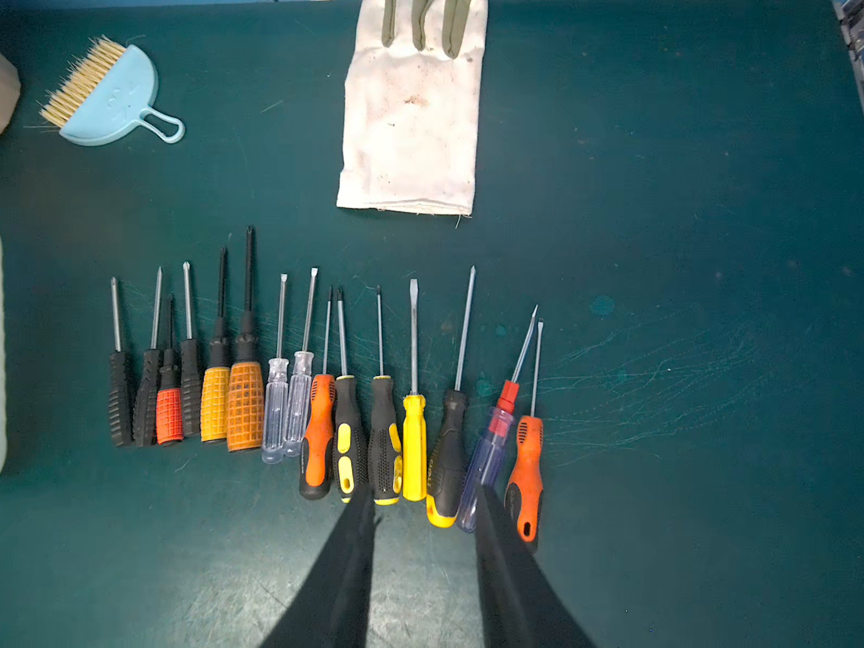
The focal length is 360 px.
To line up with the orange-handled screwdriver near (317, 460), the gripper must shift left.
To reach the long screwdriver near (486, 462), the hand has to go right.
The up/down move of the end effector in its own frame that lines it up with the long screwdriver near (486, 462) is 121 mm down.
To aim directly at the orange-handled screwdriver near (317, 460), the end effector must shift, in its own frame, down.
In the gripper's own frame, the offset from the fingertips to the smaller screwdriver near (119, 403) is 250 mm to the left, 107 mm down and 174 mm forward.
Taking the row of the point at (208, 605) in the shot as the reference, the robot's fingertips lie above it.
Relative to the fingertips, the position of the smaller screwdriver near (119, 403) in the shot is higher.
